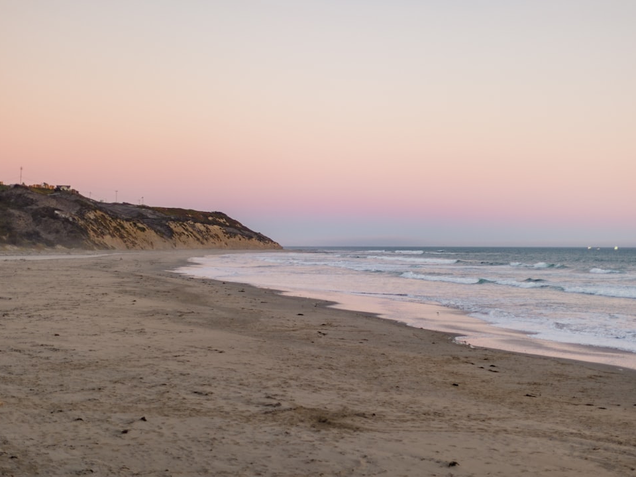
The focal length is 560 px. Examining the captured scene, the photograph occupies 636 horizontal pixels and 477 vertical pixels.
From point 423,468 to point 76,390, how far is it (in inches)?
167

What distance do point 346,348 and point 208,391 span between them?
4.62m

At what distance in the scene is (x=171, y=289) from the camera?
2248cm

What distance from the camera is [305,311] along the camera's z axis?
1787 centimetres

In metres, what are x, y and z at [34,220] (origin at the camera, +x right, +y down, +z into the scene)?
(-38.32, -2.45, 75.49)

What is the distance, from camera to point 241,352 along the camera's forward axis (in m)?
9.84

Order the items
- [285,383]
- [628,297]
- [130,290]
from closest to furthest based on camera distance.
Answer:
[285,383] → [130,290] → [628,297]

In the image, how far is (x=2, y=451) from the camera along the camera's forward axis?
15.5 feet

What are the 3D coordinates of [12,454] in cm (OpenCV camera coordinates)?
(-255, 181, 468)

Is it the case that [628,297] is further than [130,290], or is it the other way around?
[628,297]

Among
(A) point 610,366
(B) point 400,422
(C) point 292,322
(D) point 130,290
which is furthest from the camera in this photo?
(D) point 130,290

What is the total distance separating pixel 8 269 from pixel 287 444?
27.0m

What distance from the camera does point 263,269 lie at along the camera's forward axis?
45.9m

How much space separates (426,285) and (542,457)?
2701 cm

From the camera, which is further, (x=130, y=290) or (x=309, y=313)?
(x=130, y=290)

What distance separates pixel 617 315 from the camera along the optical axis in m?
19.2

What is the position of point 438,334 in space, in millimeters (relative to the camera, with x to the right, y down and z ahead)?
(3025, 2399, 14122)

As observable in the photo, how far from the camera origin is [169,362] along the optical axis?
8567 millimetres

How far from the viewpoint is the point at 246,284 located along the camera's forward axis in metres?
28.3

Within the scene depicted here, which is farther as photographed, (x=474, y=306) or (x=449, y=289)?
(x=449, y=289)

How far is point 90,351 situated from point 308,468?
5.54m

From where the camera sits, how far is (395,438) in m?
5.61

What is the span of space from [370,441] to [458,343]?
783 centimetres
